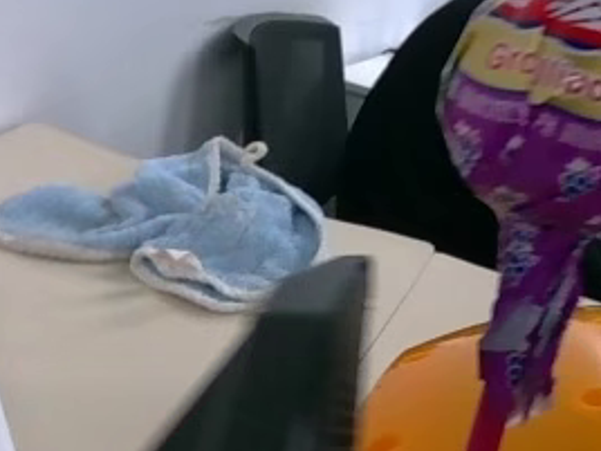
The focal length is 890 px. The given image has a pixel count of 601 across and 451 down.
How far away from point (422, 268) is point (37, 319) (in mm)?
316

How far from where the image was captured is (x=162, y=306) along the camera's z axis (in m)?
0.61

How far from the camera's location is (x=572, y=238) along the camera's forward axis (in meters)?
0.12

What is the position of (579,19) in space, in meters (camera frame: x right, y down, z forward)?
(0.040, -0.030, 0.124)

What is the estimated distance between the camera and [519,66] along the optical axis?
12.4cm

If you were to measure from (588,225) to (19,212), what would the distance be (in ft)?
1.99

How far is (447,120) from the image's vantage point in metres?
0.13

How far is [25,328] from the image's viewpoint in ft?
1.81

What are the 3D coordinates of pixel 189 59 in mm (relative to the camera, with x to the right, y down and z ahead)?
(-128, -196, 1084)

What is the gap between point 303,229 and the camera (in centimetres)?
73.7

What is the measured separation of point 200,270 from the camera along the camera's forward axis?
24.99 inches

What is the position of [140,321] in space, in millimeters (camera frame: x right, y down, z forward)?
(-100, 62, 586)

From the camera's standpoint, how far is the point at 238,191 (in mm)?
733

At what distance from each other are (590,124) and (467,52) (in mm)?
22

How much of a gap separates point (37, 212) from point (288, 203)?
19.5 centimetres

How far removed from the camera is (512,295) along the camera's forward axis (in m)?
0.12
